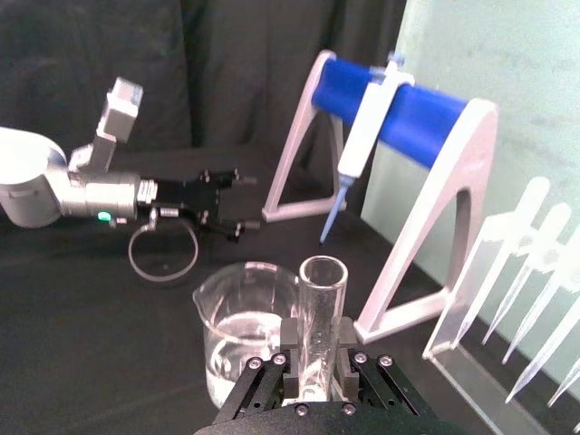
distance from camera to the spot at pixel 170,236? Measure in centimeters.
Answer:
approx. 55.2 cm
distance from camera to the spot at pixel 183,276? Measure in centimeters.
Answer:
approx. 48.3 cm
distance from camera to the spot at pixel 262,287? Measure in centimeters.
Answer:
approx. 34.6 cm
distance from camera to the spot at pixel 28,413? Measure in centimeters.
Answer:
approx. 31.6 cm
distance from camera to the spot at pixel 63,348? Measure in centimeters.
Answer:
approx. 37.3 cm
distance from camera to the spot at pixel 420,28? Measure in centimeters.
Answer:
approx. 80.7 cm
